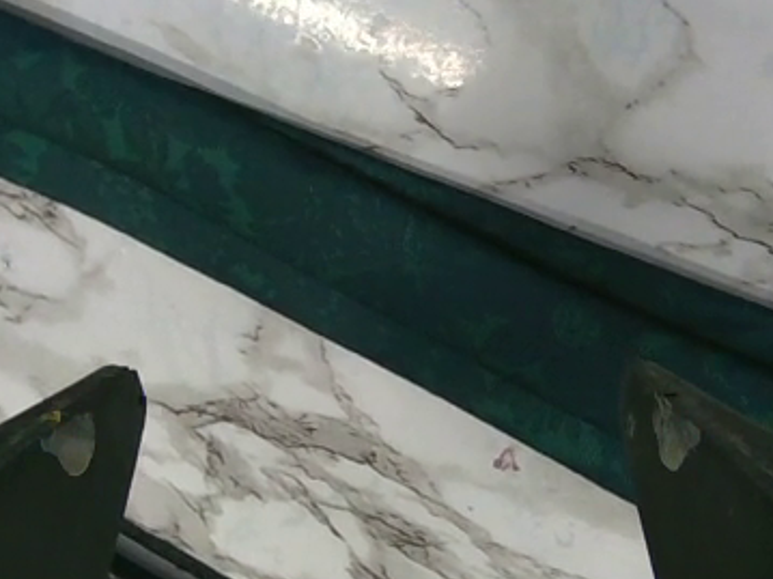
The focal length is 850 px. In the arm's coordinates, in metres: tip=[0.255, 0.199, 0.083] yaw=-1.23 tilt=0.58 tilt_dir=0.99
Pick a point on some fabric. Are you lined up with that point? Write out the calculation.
Fabric: pixel (517, 319)
Where the gripper would land: (477, 258)
Error right in the picture ≈ 0.010 m
Error up in the picture ≈ -0.013 m
Picture right, in the arm's axes = (cos(yaw), sin(yaw)) = (cos(-1.23), sin(-1.23)) = (0.334, -0.942)
Picture up, in the arm's axes = (-sin(yaw), cos(yaw)) = (0.942, 0.334)
Move = error right × picture right + error up × picture up = 0.010 × (0.334, -0.942) + (-0.013) × (0.942, 0.334) = (-0.009, -0.014) m
New position = tip + move = (0.255, 0.199) + (-0.009, -0.014) = (0.246, 0.185) m
Distance to move = √((-0.009)² + (-0.014)²) = 0.017 m
Lined up (within 0.02 m)? 0.017 < 0.02, so yes
